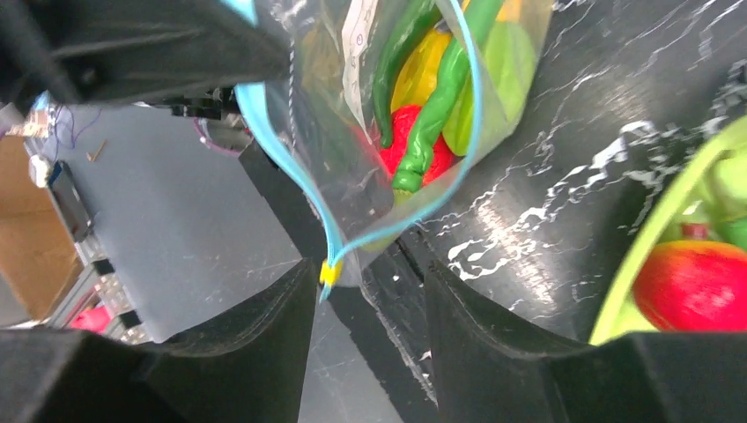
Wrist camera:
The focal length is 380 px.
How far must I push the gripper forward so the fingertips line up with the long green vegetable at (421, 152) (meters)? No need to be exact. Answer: Close to 0.11 m.
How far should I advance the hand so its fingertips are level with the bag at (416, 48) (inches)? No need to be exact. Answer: Looks like 9 in.
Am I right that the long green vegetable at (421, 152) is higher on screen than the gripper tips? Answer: Yes.
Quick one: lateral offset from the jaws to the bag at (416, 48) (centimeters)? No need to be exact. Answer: I'd say 4 cm right.
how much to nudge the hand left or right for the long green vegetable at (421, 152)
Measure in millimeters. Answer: 34 mm right to line up with the long green vegetable at (421, 152).
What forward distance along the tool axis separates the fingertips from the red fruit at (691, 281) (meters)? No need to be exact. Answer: Roughly 0.04 m ahead of the tips.
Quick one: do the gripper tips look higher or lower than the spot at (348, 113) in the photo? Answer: The gripper tips are lower in the photo.
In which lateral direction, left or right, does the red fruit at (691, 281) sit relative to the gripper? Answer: From what I can see, right.
